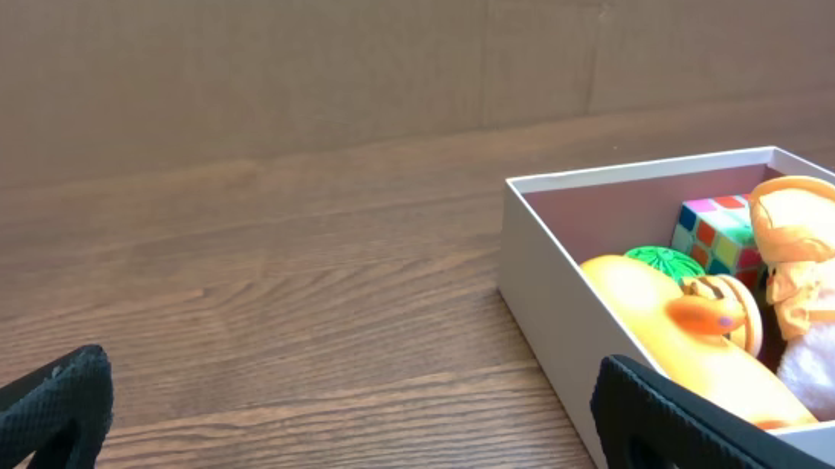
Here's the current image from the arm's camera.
Is the orange toy located on the left relative to the gripper in this image? -> No
Is the cube less than 20 centimetres from the gripper's fingertips? -> No
How big is the gap between the gripper tips and the container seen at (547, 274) in centimetres? Roughly is fine. Don't use digits. -> Twenty-one centimetres
Is the orange toy still farther away than 5 centimetres along the line the tool tip is pointing? -> Yes
